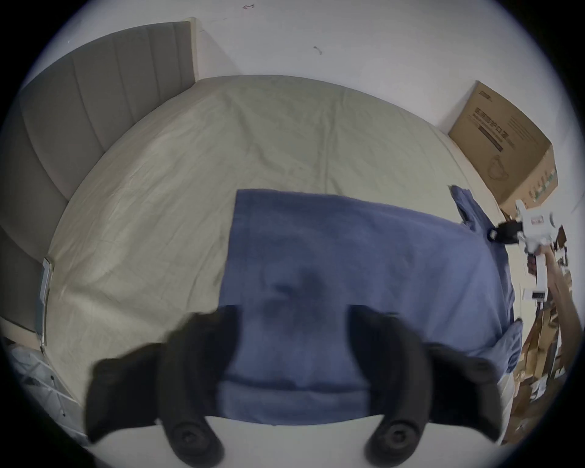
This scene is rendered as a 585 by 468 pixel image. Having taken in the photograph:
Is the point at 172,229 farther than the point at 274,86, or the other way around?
the point at 274,86

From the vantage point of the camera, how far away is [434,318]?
148 millimetres

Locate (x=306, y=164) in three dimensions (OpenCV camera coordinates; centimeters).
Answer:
(2.0, -10.3, 24.1)

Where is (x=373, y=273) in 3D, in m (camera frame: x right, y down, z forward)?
(0.087, 0.042, 0.172)

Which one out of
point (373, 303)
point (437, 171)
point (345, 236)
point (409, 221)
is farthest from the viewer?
point (437, 171)

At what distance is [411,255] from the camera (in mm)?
191

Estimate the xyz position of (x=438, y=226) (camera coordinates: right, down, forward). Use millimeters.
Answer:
(244, -14, 224)

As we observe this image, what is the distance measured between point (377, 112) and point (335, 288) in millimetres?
619

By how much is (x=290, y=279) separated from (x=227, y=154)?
205 mm

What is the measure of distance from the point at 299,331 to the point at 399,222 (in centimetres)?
19.0

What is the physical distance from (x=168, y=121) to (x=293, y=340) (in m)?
0.504

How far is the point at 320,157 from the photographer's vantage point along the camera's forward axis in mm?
255

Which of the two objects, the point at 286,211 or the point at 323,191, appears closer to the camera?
the point at 286,211

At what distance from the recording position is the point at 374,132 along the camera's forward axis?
1.149ft

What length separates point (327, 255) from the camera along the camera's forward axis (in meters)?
0.175

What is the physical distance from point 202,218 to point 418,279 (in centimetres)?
26.9

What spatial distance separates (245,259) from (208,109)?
40.4cm

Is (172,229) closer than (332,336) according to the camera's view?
No

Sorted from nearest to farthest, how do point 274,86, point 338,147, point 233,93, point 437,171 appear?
point 338,147, point 437,171, point 233,93, point 274,86

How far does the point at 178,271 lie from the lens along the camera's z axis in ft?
0.476

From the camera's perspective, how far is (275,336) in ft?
0.423

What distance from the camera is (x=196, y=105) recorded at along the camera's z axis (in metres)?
0.341

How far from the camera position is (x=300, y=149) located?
0.851 feet
